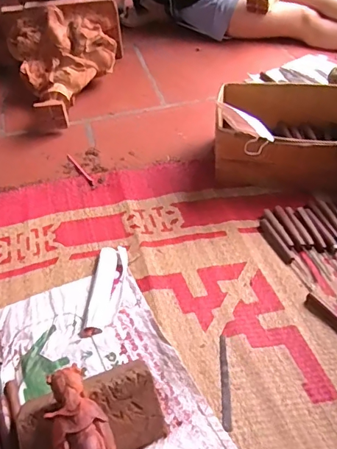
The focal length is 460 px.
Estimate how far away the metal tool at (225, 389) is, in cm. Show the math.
Opposite edges: (223, 335), (227, 431)
True size parallel to the image plane: about 16.2 cm
Apparent size = sqrt((227 - 223)^2 + (431 - 335)^2) = 96 px
Depth = focal length * true size / apparent size = 460 * 16.2 / 96 = 77.6 cm
